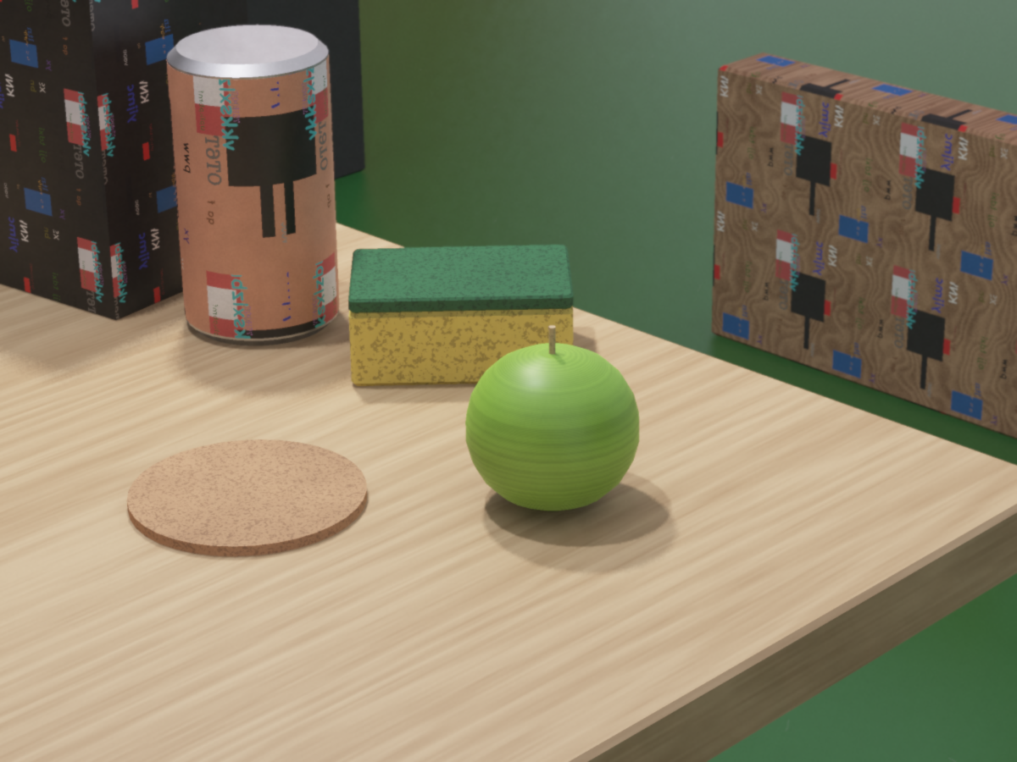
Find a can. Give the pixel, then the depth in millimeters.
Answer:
(254, 183), 983 millimeters

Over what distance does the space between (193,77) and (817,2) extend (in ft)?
9.995

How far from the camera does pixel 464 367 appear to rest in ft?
3.191

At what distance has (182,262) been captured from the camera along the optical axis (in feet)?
3.347

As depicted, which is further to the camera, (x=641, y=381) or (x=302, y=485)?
(x=641, y=381)

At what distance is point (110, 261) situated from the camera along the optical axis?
1032 millimetres

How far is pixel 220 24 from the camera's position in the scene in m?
3.001

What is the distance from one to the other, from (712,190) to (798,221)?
580mm

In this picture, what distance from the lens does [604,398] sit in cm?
84.8

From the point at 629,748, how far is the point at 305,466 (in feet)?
0.692

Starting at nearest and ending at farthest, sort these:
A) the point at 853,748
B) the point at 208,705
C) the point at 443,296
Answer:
the point at 208,705 < the point at 443,296 < the point at 853,748

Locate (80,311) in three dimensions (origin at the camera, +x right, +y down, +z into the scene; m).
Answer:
(-0.186, -0.030, 1.053)

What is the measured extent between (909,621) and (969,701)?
3.789ft

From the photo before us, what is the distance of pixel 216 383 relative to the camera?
98.2cm

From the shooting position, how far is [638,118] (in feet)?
11.049

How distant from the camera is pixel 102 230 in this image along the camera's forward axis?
102.8cm

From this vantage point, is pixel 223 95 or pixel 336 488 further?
pixel 223 95

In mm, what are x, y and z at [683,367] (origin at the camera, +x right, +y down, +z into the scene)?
(71, -5, 990)
